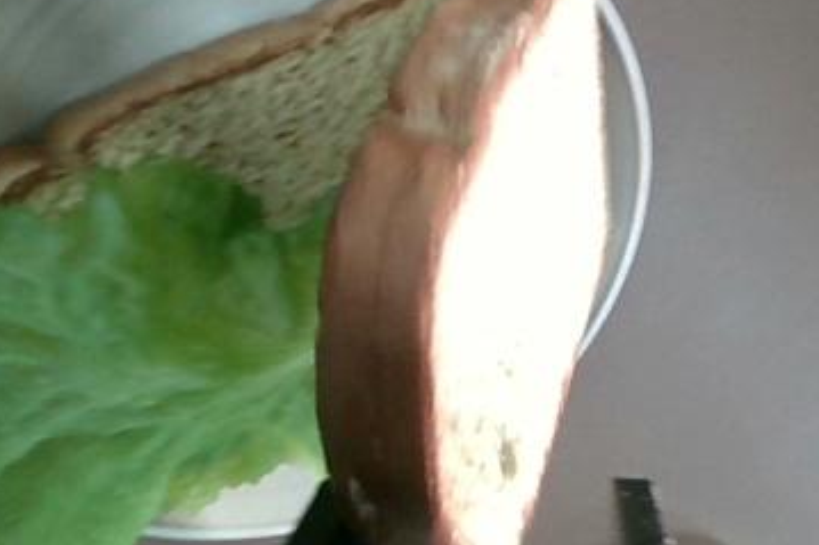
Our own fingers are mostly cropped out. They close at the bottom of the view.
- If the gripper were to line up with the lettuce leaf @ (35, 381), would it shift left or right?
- Should be left.
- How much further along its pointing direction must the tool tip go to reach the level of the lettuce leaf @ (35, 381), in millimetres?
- I'd say 30 millimetres.
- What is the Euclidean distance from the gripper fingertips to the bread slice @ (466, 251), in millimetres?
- About 69 millimetres straight-line.
